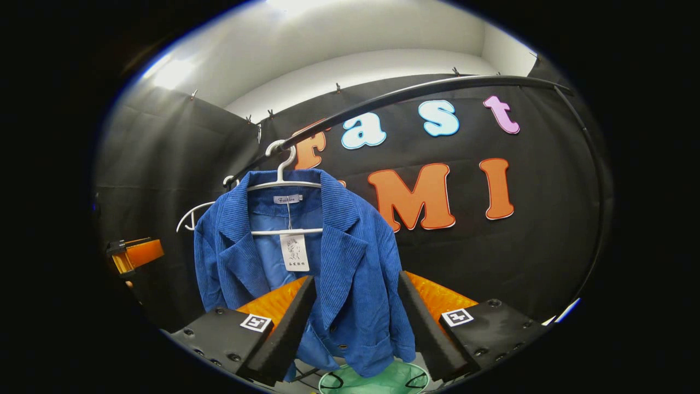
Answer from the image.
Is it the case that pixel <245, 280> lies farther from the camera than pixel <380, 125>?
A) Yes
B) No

B

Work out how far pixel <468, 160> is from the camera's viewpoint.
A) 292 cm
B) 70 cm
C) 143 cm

B

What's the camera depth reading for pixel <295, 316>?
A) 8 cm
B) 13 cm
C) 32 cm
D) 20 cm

A

